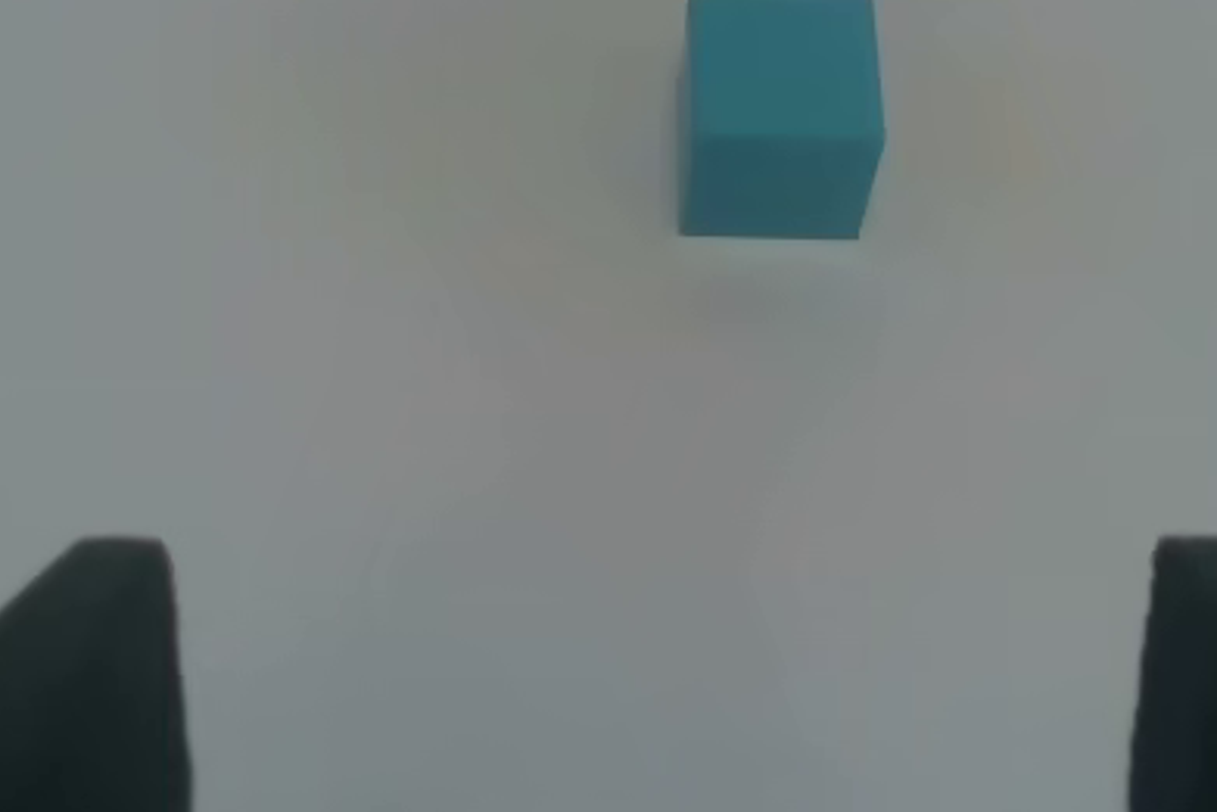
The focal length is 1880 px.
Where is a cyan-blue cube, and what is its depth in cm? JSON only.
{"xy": [779, 94], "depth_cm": 38.1}
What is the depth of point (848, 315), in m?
0.39
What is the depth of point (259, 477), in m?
0.36
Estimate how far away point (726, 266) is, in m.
0.40
